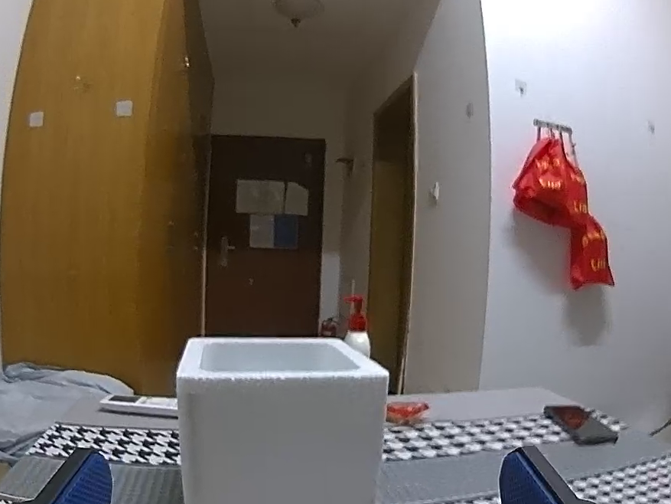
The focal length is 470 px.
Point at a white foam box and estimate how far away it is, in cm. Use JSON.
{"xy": [281, 423], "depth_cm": 37.2}
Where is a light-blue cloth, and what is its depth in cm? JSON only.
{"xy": [17, 403], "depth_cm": 130.3}
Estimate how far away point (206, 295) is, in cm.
415.1
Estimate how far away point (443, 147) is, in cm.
204.7
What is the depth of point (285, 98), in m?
4.023
